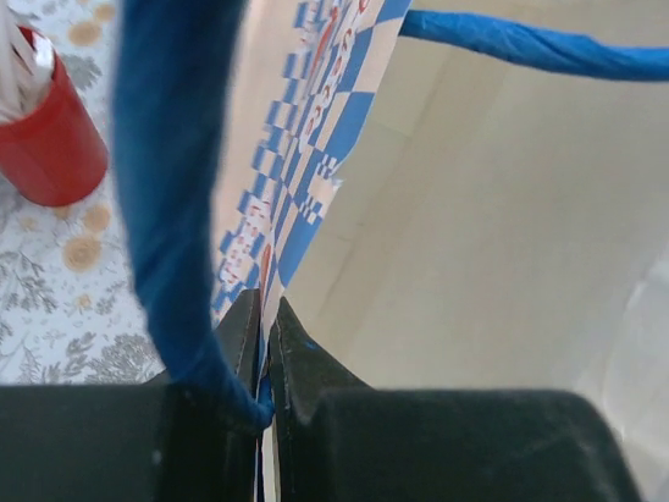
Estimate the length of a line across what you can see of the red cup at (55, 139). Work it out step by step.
Real size ≈ 9.9 cm
Edge pixels: (11, 181), (86, 111)
Size in pixels = sqrt((86 - 11)^2 + (181 - 111)^2) = 103 px
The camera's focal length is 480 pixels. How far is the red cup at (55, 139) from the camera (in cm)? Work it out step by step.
Depth = focal length * real size / size in pixels = 480 * 9.9 / 103 = 46.1 cm
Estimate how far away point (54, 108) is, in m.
0.396
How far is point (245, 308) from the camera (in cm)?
12.6
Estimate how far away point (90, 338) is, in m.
0.474
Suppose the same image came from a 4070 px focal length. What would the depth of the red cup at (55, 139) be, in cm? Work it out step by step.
Depth = focal length * real size / size in pixels = 4070 * 9.9 / 103 = 391.2 cm
